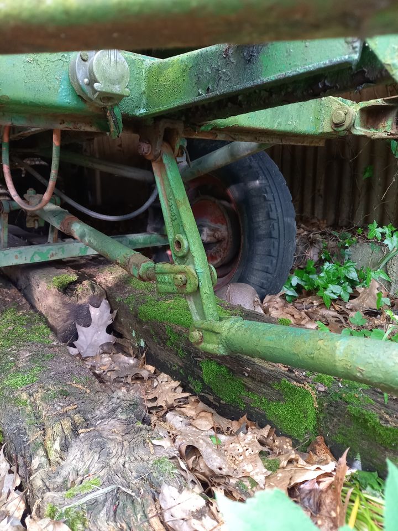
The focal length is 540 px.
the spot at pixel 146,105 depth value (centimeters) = 110.8
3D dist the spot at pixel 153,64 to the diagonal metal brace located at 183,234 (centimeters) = 34.9
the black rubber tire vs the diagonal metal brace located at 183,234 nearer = diagonal metal brace
